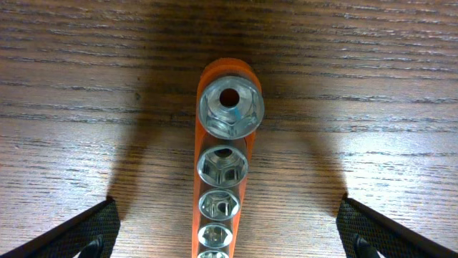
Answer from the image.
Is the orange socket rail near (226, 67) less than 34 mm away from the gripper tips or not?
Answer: no
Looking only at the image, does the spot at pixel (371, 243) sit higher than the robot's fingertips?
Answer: no
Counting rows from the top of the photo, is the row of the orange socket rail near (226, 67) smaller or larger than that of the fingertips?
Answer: smaller
